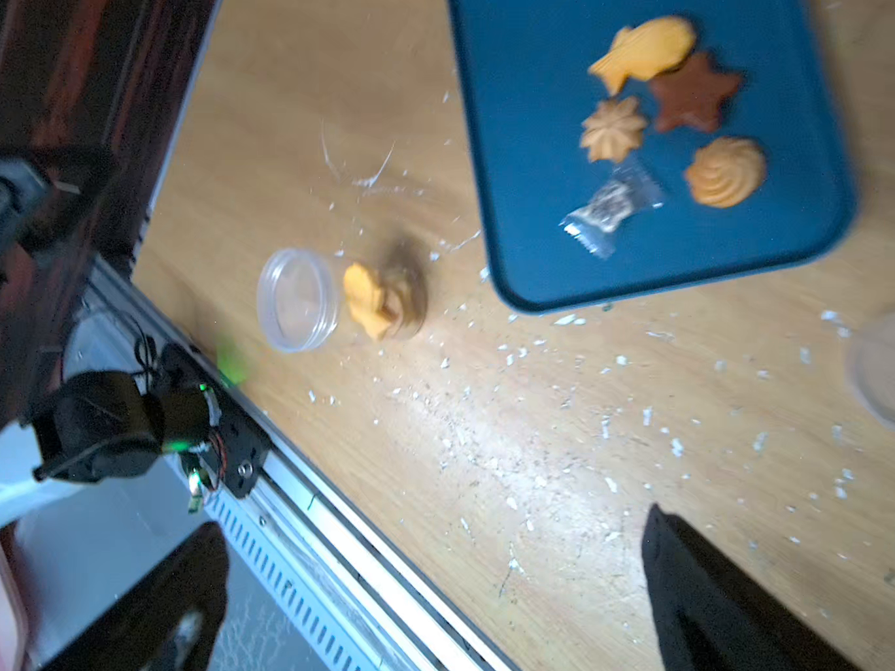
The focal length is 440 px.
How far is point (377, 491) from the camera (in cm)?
39.4
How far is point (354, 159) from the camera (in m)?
0.426
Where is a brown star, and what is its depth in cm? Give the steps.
Position in the image: (692, 90)
Edges: (695, 128), (696, 53)
Apparent size = √((696 - 695)² + (128 - 53)²) = 75 px
Actual size ≈ 4.6 cm
Distance = focal length · actual size / apparent size = 440 · 4.6 / 75 = 27.0 cm
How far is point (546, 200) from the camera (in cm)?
33.3
